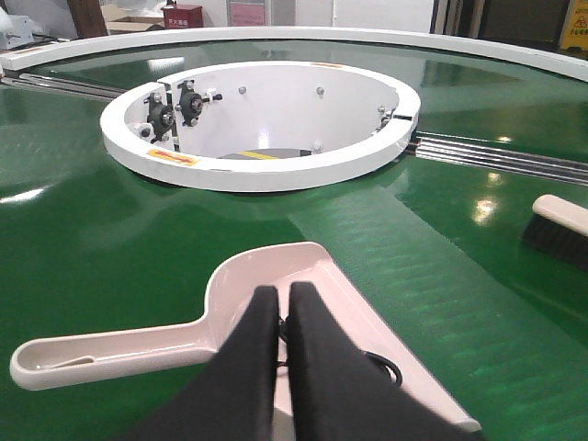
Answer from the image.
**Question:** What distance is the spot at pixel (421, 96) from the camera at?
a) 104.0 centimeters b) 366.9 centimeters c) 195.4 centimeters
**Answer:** a) 104.0 centimeters

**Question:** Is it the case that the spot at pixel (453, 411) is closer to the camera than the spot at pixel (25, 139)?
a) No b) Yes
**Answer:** b) Yes

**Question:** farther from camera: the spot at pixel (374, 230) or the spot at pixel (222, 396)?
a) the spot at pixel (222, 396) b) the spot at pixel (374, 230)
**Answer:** b) the spot at pixel (374, 230)

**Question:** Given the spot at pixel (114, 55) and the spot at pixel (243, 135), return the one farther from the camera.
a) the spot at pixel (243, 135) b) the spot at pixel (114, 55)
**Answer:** b) the spot at pixel (114, 55)

